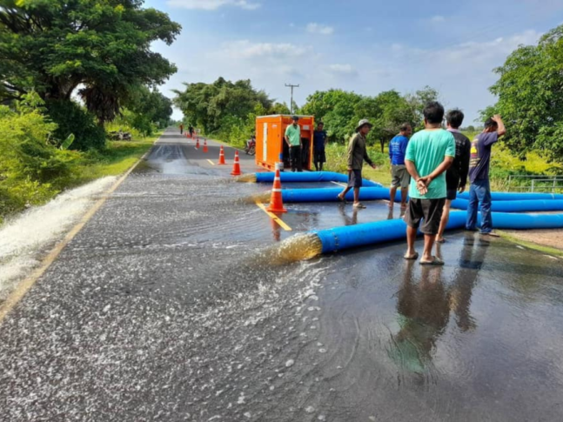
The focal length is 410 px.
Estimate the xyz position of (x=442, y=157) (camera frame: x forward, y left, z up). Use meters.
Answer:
(4.63, -1.81, 0.60)

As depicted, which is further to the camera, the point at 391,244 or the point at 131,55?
the point at 131,55

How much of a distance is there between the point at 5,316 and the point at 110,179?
31.7ft

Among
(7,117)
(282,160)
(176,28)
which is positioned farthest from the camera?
(176,28)

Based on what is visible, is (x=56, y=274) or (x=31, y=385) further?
(x=56, y=274)

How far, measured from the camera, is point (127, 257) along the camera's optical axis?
5.12 m

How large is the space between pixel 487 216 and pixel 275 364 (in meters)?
5.09

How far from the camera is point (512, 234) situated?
686 centimetres

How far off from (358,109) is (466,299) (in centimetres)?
4171

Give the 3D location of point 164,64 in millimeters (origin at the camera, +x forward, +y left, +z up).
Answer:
(24539, 7002, 8716)

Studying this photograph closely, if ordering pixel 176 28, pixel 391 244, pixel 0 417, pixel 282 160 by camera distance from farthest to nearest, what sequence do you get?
1. pixel 176 28
2. pixel 282 160
3. pixel 391 244
4. pixel 0 417

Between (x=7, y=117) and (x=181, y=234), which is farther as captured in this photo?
(x=7, y=117)

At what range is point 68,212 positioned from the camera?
7727 millimetres

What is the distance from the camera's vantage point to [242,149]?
36.0 meters

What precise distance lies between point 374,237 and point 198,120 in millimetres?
62717

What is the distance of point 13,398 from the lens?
2459 millimetres

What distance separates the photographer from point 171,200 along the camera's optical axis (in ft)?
30.1

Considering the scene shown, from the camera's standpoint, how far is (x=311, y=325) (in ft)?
11.2

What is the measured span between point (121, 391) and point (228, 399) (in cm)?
67

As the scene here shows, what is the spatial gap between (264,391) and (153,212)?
5853 mm

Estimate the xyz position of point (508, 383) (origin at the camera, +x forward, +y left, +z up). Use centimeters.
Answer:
(266, -147, -112)

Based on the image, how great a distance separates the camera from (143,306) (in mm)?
3720

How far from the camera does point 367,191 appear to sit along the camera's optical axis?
32.3ft
